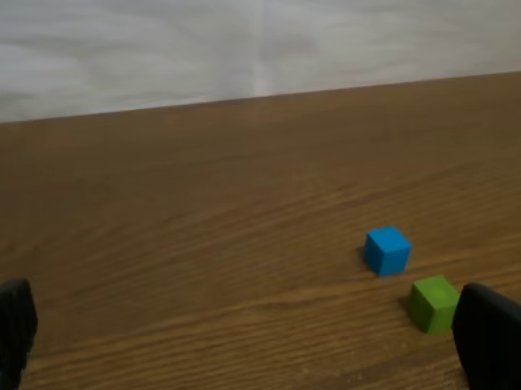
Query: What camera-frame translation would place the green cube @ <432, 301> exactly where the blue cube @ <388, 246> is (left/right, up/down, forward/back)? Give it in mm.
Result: Left 18 mm, up 30 mm, forward 42 mm.
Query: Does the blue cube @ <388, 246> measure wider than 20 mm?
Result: Yes.
